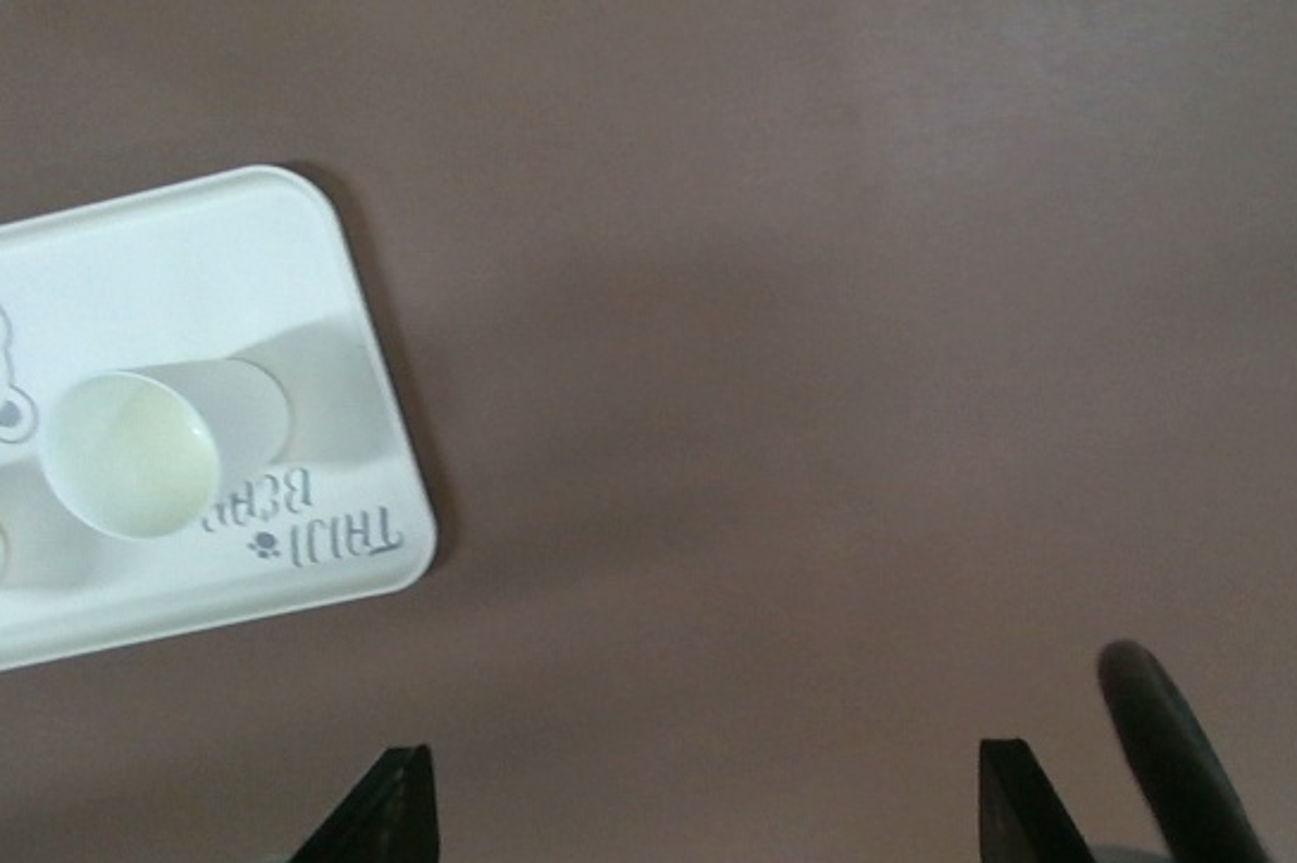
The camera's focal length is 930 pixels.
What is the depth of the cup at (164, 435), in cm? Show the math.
True span ≈ 7.1 cm
Endpoints: (155, 368), (178, 529)
Span in the image = sqrt((178 - 155)^2 + (529 - 368)^2) = 163 px
Depth = focal length * true span / span in the image = 930 * 7.1 / 163 = 40.5 cm
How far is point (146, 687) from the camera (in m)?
0.511
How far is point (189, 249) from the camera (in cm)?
44.7
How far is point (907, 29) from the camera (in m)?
0.420
